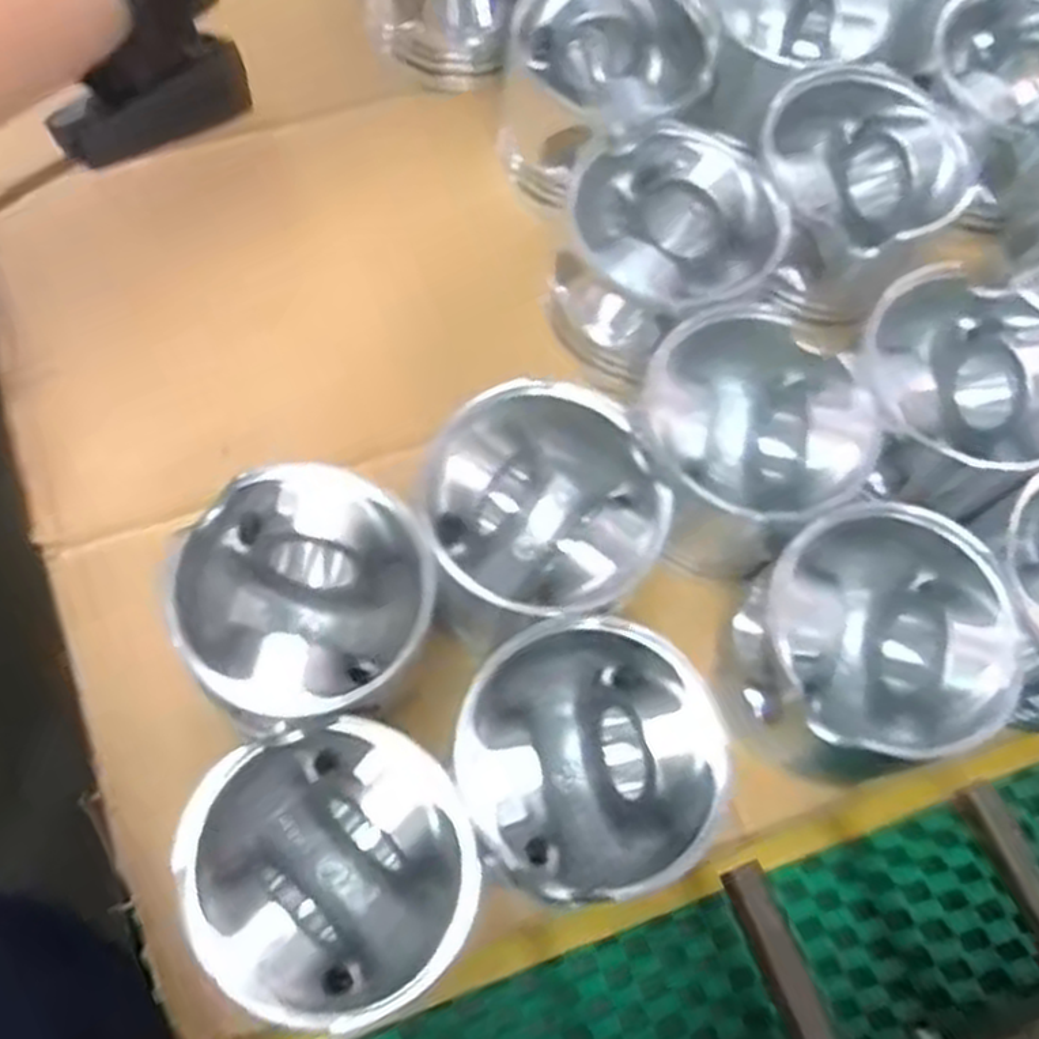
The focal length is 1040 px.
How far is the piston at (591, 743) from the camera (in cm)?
35.7
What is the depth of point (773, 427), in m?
0.381
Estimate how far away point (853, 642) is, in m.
0.352
